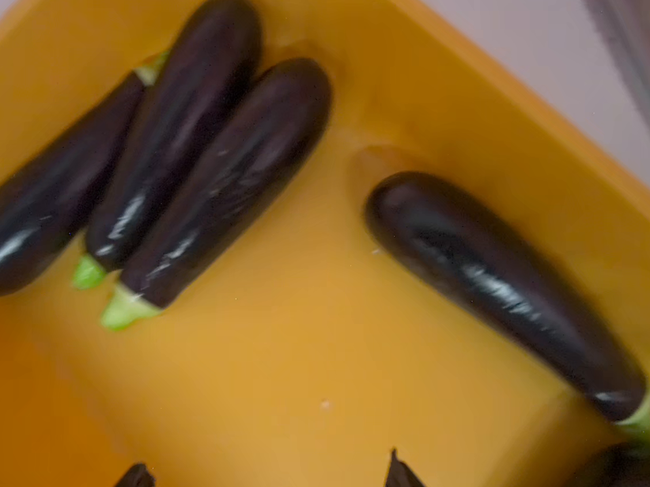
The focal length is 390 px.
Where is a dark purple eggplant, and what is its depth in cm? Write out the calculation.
Location: (445, 236)
Opposite edges: (500, 330), (550, 264)
Apparent size = sqrt((550 - 500)^2 + (330 - 264)^2) = 83 px
True size: about 3.4 cm
Distance = focal length * true size / apparent size = 390 * 3.4 / 83 = 16.0 cm
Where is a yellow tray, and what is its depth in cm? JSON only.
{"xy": [307, 363], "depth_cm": 19.8}
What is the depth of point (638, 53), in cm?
22.1
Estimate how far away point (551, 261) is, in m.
0.170
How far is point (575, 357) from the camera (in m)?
0.159
